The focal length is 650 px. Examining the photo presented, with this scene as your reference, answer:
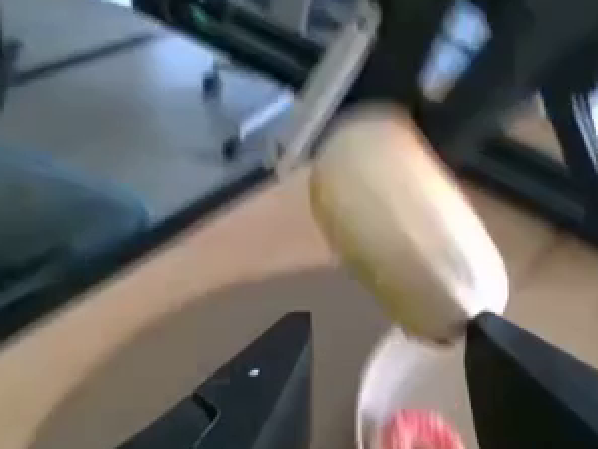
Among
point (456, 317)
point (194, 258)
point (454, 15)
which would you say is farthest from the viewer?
point (194, 258)

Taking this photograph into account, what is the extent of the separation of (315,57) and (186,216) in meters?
0.281

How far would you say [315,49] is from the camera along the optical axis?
66.4 centimetres

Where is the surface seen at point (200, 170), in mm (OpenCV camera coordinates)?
(-279, -155, 1895)

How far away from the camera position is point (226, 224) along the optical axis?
1.475 feet

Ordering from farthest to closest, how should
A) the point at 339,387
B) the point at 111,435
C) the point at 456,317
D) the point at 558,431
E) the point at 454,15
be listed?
the point at 339,387, the point at 111,435, the point at 454,15, the point at 456,317, the point at 558,431

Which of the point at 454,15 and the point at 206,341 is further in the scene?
the point at 206,341

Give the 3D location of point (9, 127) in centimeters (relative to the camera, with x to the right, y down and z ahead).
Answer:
(-82.2, -27.5, 190.1)

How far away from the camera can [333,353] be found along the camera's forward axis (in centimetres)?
37.6

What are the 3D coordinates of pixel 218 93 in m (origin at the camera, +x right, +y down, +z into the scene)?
(-0.273, -0.449, 2.271)

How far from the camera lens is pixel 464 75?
138 millimetres

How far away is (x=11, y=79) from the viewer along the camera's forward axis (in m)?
2.111

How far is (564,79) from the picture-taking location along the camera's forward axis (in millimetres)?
157

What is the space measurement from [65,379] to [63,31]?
7.815 ft

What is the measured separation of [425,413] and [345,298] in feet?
0.351

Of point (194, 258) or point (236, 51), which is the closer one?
point (194, 258)

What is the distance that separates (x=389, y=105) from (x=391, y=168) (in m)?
0.032

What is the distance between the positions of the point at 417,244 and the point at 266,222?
1.167ft

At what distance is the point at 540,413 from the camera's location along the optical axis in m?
0.075

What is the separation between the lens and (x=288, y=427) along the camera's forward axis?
80 millimetres

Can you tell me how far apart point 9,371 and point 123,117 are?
5.916 ft

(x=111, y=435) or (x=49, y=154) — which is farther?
(x=49, y=154)

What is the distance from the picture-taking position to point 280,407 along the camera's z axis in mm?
74
